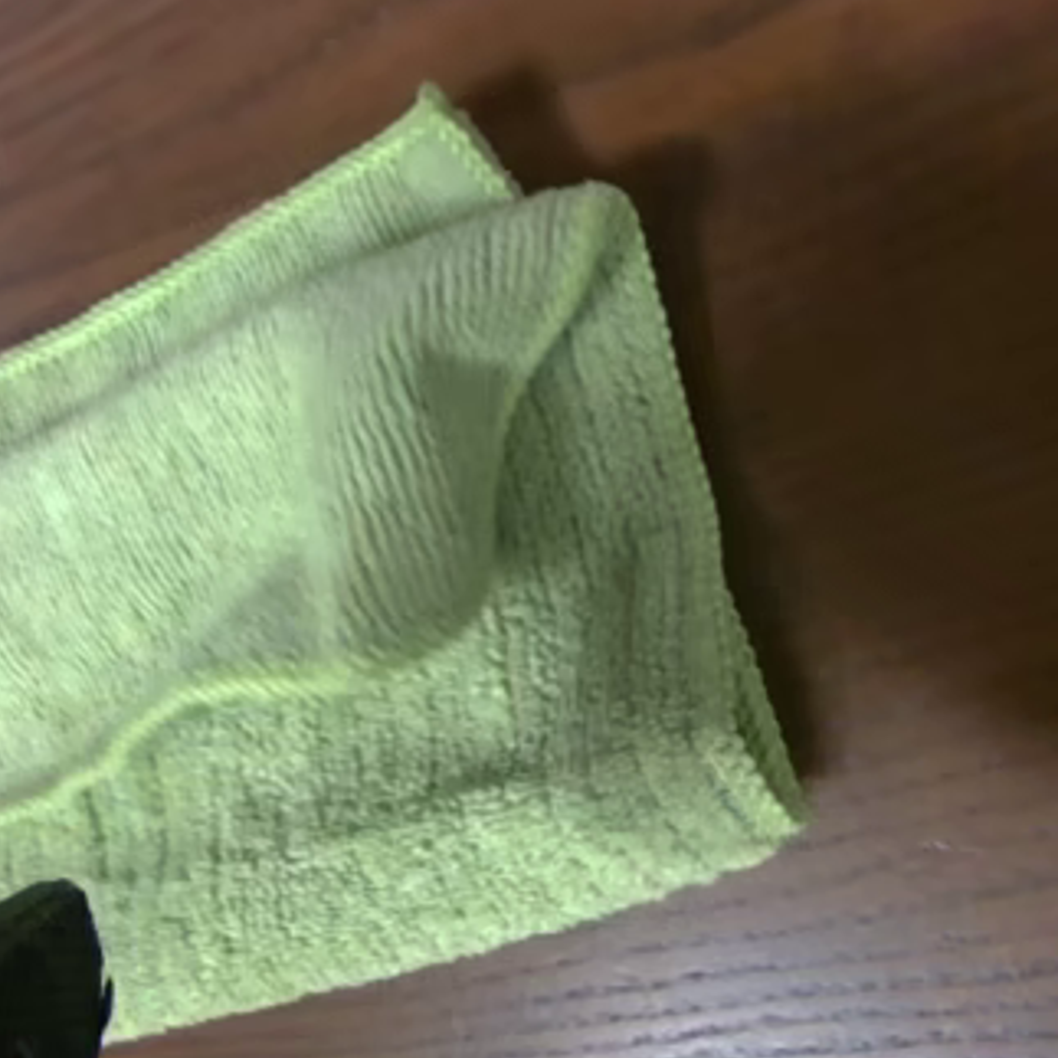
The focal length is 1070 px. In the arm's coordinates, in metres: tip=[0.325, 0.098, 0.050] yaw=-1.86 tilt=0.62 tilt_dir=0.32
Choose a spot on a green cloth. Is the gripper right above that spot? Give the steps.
Green cloth: pixel (240, 637)
Where the gripper would land: (742, 859)
Gap right in the picture ≈ -0.074 m
Gap up in the picture ≈ 0.029 m
Picture right, in the arm's axes = (cos(yaw), sin(yaw)) = (cos(-1.86), sin(-1.86)) = (-0.285, -0.958)
Picture up, in the arm's axes = (-sin(yaw), cos(yaw)) = (0.958, -0.285)
Move = gap right × picture right + gap up × picture up = -0.074 × (-0.285, -0.958) + 0.029 × (0.958, -0.285) = (0.049, 0.063) m
Goal = tip + move = (0.325, 0.098) + (0.049, 0.063) = (0.374, 0.161) m
Length of the move = √(0.049² + 0.063²) = 0.080 m
Lined up (within 0.02 m)? 0.080 ≥ 0.02, so no
